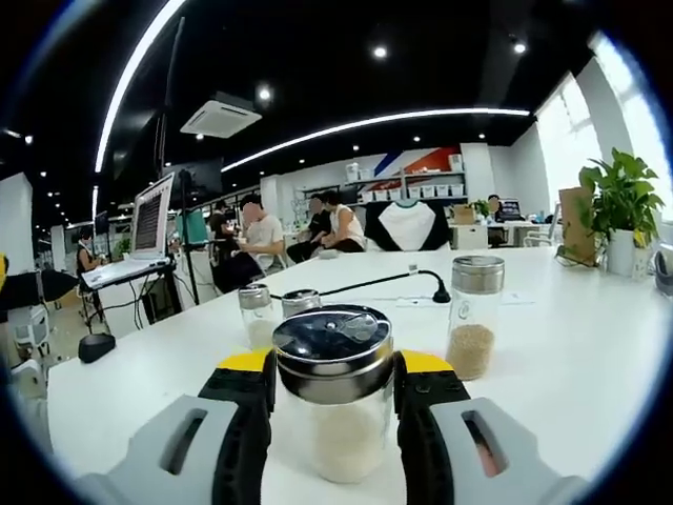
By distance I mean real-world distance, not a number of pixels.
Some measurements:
the spot at (394, 220) → the spot at (447, 347) length = 1.026 m
the seasoning bottle at (334, 395) depth from viewpoint = 0.074 m
